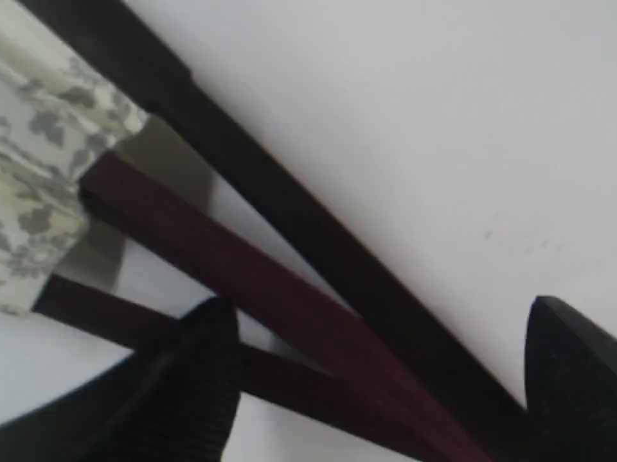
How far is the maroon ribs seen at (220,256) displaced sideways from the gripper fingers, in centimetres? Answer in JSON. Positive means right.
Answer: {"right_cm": -3.4}
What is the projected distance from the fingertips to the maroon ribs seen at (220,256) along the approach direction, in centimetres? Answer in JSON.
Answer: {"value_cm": 0.9}
